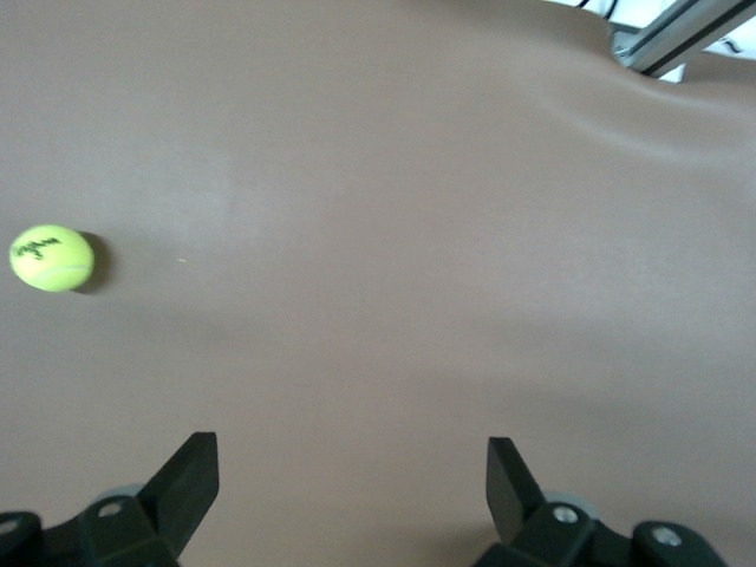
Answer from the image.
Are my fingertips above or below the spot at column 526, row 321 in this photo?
Below
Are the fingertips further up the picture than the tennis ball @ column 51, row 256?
No
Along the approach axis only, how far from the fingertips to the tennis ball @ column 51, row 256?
Roughly 29.1 centimeters
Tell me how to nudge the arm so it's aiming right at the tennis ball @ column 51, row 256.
Left by 31.7 centimeters / up by 6.8 centimeters
